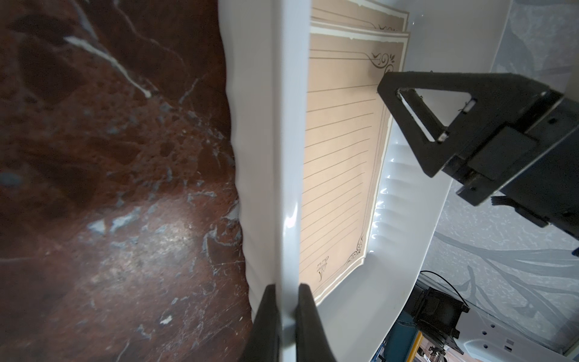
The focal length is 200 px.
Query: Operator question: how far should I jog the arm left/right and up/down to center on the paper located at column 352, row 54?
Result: 4.8 cm right, 9.8 cm up
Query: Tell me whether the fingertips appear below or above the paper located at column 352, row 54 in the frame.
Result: Below
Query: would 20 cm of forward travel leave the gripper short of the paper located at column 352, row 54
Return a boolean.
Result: False
